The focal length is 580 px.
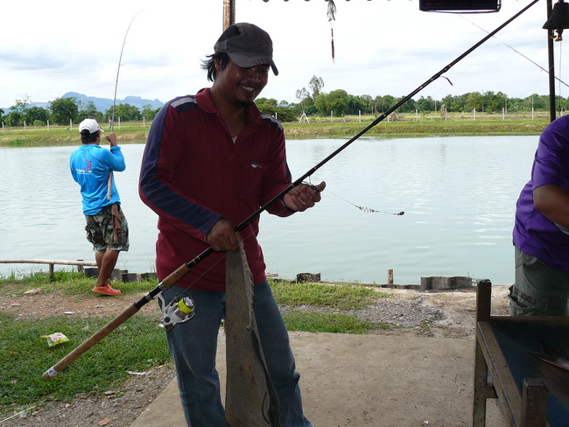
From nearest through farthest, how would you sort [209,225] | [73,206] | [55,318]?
[209,225], [55,318], [73,206]

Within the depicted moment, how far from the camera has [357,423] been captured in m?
2.63

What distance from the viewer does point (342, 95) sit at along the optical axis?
39.3 m

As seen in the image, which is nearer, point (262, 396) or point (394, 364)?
point (262, 396)

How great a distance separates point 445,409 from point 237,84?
1.80 m

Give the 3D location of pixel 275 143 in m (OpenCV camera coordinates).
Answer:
(-0.04, -0.28, 2.29)

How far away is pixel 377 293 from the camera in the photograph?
5.30 meters

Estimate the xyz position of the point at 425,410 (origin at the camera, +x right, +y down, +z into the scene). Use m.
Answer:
(0.67, 0.93, 2.72)

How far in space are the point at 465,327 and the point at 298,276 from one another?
224 cm

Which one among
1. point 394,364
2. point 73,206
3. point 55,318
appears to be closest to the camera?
point 394,364

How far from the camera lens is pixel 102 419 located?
9.67 feet

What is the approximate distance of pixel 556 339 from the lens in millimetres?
2078

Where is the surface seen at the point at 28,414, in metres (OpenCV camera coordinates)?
(-1.34, 1.05, 3.02)

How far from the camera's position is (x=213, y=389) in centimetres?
206

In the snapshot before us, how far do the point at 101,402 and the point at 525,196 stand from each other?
2419mm

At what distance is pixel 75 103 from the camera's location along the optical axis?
130 ft

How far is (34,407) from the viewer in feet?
10.1

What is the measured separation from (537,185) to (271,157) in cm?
104

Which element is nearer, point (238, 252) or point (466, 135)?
point (238, 252)

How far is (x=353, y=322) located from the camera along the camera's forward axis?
437cm

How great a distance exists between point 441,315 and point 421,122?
31.8 m

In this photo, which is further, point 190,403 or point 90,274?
point 90,274

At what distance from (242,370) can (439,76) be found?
1.53m
